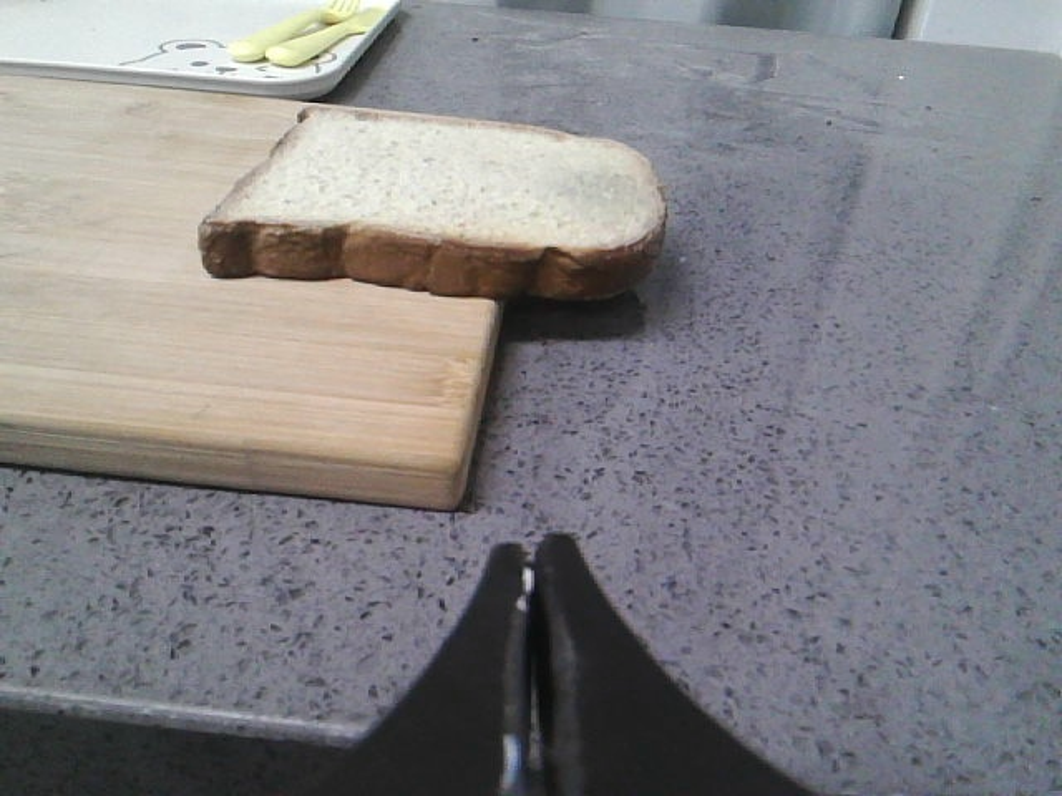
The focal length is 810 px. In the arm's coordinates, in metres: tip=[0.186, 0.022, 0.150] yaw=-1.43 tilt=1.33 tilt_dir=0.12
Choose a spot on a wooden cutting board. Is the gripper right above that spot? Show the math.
Wooden cutting board: at (150, 368)
Spot straight below the gripper: (537, 785)
Error right in the picture ~ -0.097 m
Error up in the picture ~ 0.094 m
Picture right, in the arm's axes = (cos(yaw), sin(yaw)) = (cos(-1.43), sin(-1.43)) = (0.140, -0.990)
Picture up, in the arm's axes = (-sin(yaw), cos(yaw)) = (0.990, 0.140)
Move = error right * picture right + error up * picture up = -0.097 * (0.140, -0.990) + 0.094 * (0.990, 0.140) = (0.079, 0.109) m
Target = tip + move = (0.186, 0.022) + (0.079, 0.109) = (0.265, 0.131) m
Distance to move = sqrt(0.079**2 + 0.109**2) = 0.135 m
Lined up (within 0.02 m)? 0.135 >= 0.02, so no
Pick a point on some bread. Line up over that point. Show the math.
Bread: at (443, 206)
Spot straight below the gripper: (537, 785)
Error right in the picture ~ -0.028 m
Error up in the picture ~ 0.167 m
Picture right, in the arm's axes = (cos(yaw), sin(yaw)) = (cos(-1.43), sin(-1.43)) = (0.140, -0.990)
Picture up, in the arm's axes = (-sin(yaw), cos(yaw)) = (0.990, 0.140)
Move = error right * picture right + error up * picture up = -0.028 * (0.140, -0.990) + 0.167 * (0.990, 0.140) = (0.161, 0.051) m
Target = tip + move = (0.186, 0.022) + (0.161, 0.051) = (0.347, 0.073) m
Distance to move = sqrt(0.161**2 + 0.051**2) = 0.169 m
Lined up to begin with (within 0.02 m)? 0.169 >= 0.02, so no
